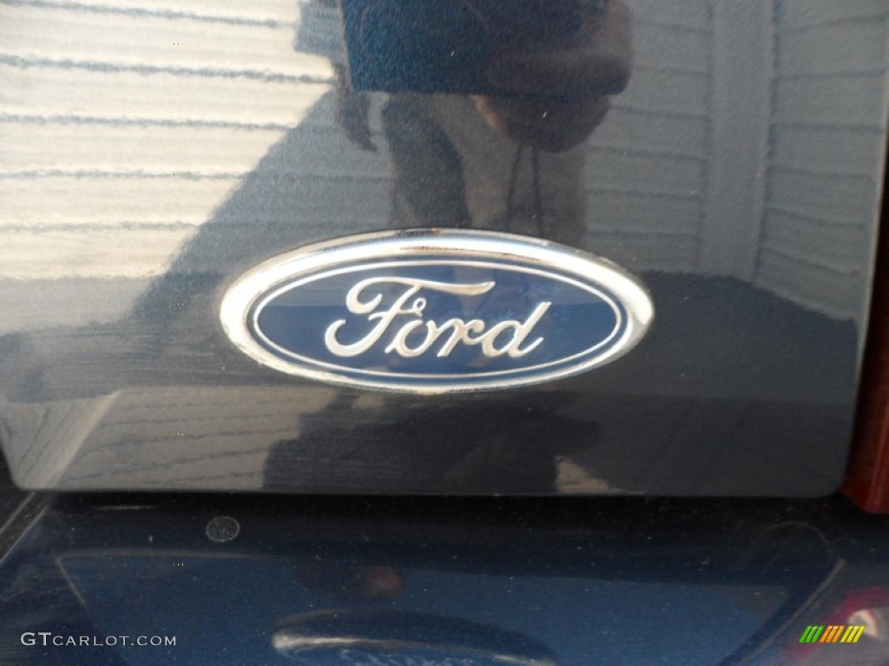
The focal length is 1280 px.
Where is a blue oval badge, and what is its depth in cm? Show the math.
Location: (437, 310)
Opposite edges: (220, 315), (651, 310)
Span in pixels = sqrt((651 - 220)**2 + (315 - 310)**2) = 431 px
True span ~ 14.8 cm
Distance from the camera = focal length * true span / span in pixels = 1280 * 14.8 / 431 = 44.0 cm
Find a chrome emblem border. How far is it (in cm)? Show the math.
Location: (422, 253)
Opposite edges: (223, 303), (650, 299)
Span in pixels = sqrt((650 - 223)**2 + (303 - 299)**2) = 427 px
True span ~ 14.5 cm
Distance from the camera = focal length * true span / span in pixels = 1280 * 14.5 / 427 = 43.5 cm
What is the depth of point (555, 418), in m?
0.462
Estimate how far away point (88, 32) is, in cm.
40.8
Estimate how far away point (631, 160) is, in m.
0.418
